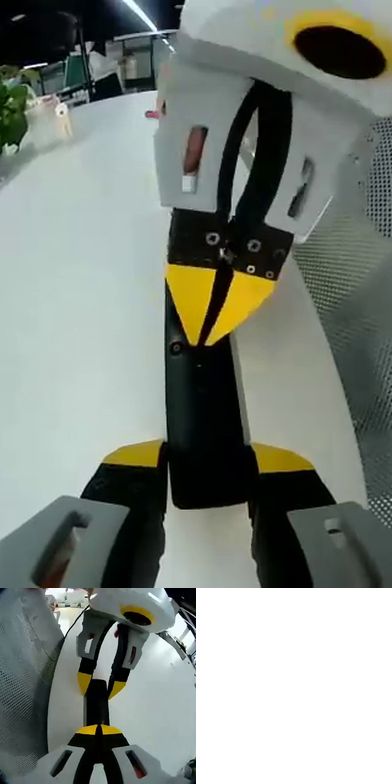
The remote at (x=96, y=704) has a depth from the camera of 0.144 m.
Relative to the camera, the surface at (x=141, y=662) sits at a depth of 0.256 m.
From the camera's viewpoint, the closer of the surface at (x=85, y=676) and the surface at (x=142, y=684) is the surface at (x=85, y=676).
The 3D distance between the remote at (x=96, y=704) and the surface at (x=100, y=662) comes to 0.110 m.
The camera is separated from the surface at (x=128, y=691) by 0.188 m.
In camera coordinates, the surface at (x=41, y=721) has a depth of 0.123 m.
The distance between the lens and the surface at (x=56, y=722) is 0.124 m.
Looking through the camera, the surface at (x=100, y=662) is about 0.207 m away.
